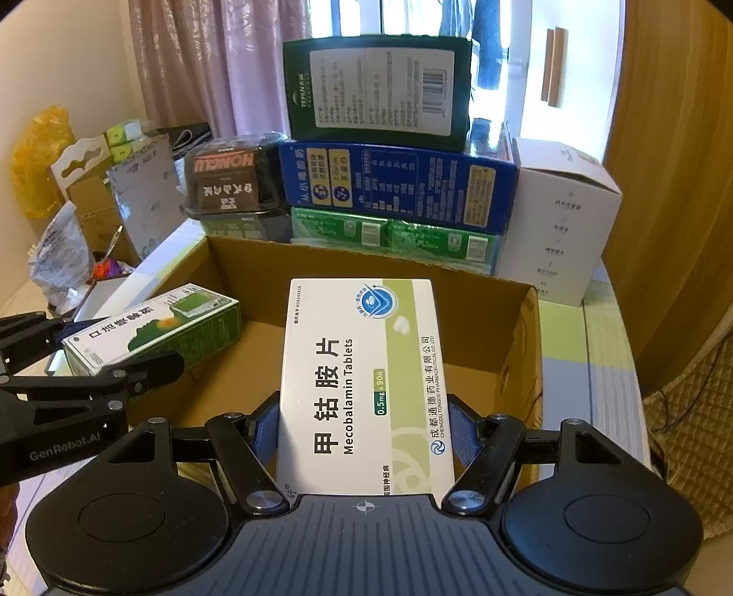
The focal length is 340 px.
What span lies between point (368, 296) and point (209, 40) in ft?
5.318

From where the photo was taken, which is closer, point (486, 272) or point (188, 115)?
point (486, 272)

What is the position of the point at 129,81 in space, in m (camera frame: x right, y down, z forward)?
(-1.356, -1.292, 1.369)

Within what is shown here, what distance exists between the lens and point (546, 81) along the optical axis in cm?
65.7

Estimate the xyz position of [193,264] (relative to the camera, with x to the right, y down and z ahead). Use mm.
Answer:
(-178, -36, 326)

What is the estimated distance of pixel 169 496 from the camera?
50 mm

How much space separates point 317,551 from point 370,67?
37.5 centimetres

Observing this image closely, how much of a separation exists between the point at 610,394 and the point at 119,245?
4.492 ft

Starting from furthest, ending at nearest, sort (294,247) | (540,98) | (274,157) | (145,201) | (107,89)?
(107,89) → (145,201) → (540,98) → (274,157) → (294,247)

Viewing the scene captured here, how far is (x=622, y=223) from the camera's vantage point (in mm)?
492

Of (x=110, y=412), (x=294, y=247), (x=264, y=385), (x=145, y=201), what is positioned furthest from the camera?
(x=145, y=201)

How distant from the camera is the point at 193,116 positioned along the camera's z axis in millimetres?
1443

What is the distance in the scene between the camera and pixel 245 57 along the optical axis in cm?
116.8

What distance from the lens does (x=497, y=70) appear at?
144.0 centimetres

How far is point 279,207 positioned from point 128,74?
6.370ft

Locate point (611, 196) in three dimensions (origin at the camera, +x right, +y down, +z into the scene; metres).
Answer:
(0.279, -0.121, 0.313)

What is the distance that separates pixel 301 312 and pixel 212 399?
0.861ft

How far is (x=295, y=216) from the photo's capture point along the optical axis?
0.447m

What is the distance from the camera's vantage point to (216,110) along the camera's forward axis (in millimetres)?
1306

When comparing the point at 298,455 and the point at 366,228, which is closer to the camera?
the point at 298,455

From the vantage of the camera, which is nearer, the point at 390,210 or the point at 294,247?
the point at 294,247

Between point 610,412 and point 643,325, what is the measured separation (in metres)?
0.473

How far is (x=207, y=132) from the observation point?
134.3 cm
